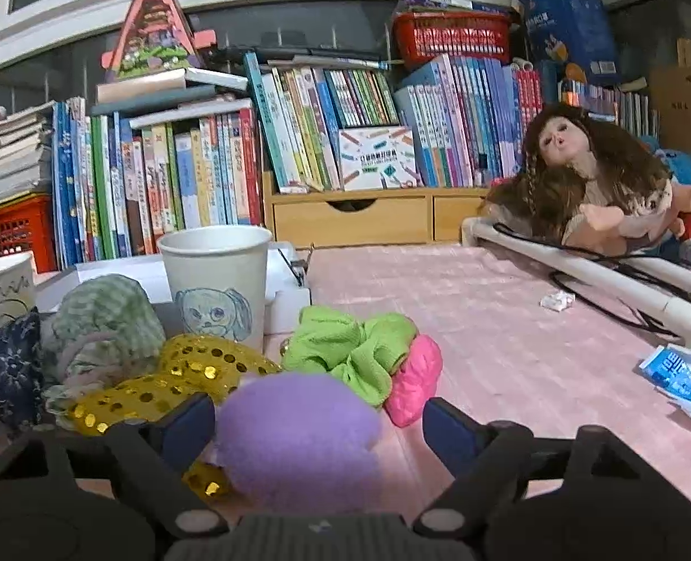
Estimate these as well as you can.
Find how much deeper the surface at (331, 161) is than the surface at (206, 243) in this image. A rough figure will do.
It's 0.38 m farther away.
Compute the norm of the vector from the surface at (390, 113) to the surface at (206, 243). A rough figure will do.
Roughly 0.49 m in a straight line.
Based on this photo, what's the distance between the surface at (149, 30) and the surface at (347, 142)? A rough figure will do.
Around 0.43 m.
